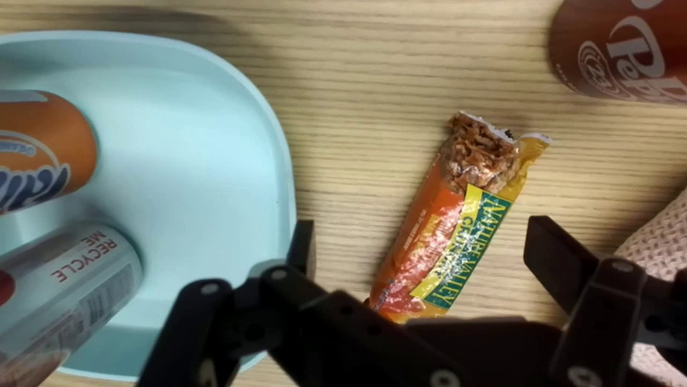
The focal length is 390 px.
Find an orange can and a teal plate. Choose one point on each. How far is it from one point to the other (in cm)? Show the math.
Orange can: at (49, 149), depth ≈ 18.0 cm
Teal plate: at (189, 186), depth ≈ 22.4 cm
Offset in the image plane ≈ 5.0 cm
Depth offset = 22.4 - 18.0 = 4.4 cm
Distance = sqrt(offset in the image plane^2 + depth offset^2) = sqrt(5.0^2 + 4.4^2) = 6.7 cm
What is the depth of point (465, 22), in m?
0.19
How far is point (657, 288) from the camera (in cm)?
11.6
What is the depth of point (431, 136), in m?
0.21
